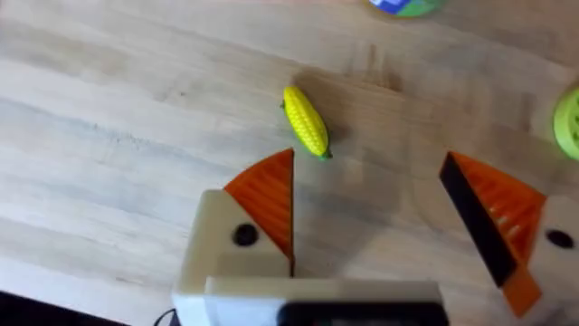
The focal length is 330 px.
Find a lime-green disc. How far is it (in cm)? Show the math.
Location: (569, 124)
Opposite edges: (565, 93), (565, 153)
Size in the image = 153 - 93 = 60 px
Physical size ≈ 7.8 cm
Distance from the camera = focal length * physical size / size in the image = 330 * 7.8 / 60 = 42.9 cm
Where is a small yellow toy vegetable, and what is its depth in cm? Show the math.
Location: (307, 121)
Opposite edges: (287, 86), (325, 158)
Size in the image = sqrt((325 - 287)^2 + (158 - 86)^2) = 81 px
Physical size ≈ 9.6 cm
Distance from the camera = focal length * physical size / size in the image = 330 * 9.6 / 81 = 39.1 cm
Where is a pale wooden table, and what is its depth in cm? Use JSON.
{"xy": [118, 136], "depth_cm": 39.6}
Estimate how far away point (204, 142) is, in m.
0.400
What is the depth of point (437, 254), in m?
0.406
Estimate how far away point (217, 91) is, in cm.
40.5
